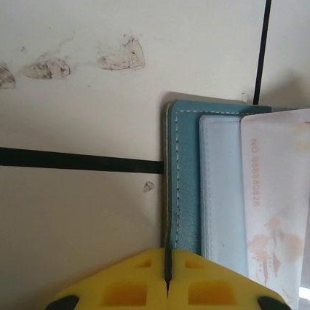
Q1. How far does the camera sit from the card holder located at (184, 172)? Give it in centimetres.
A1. About 9.4 cm

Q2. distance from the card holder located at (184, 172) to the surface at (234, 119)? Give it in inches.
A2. About 1.1 in

